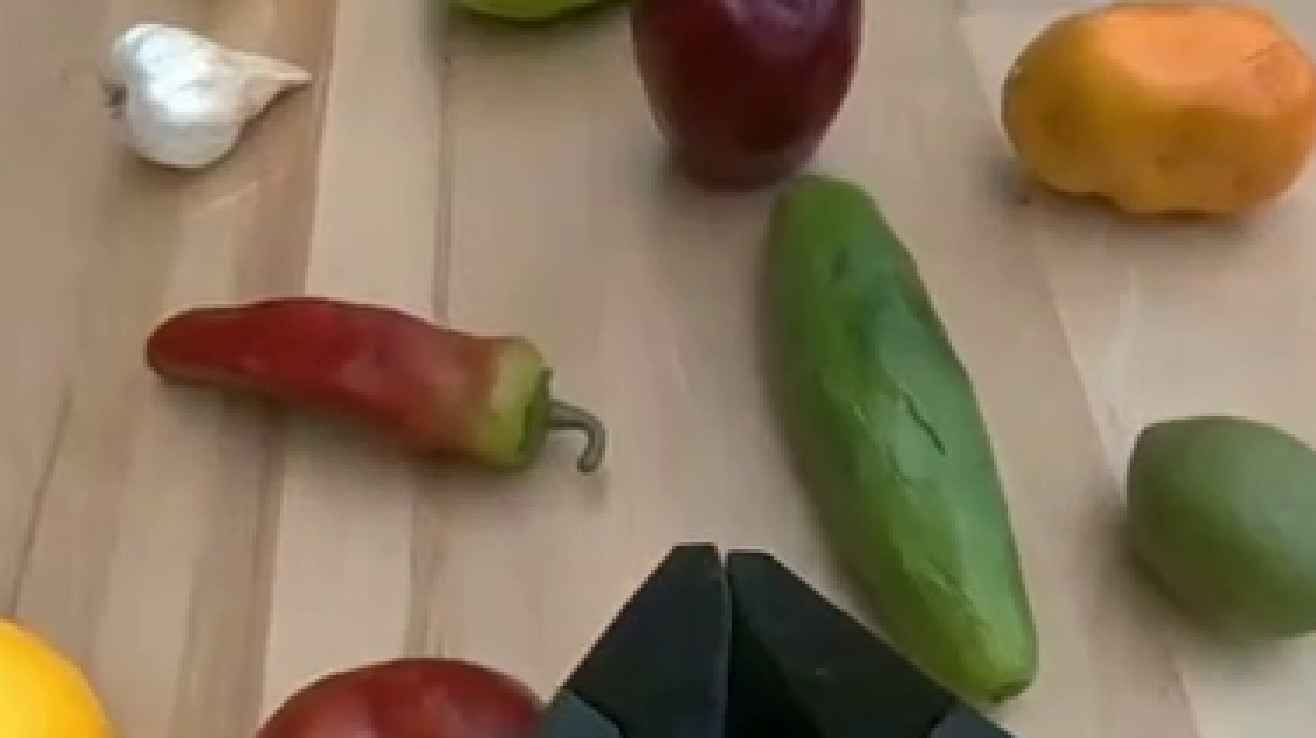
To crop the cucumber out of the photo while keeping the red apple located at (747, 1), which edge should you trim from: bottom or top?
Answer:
bottom
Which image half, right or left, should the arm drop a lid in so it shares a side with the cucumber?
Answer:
right
